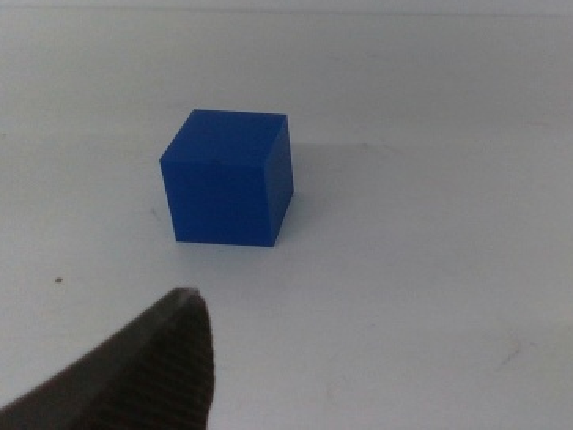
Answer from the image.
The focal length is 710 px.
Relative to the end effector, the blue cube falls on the left.
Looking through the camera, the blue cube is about 33.8 cm away.
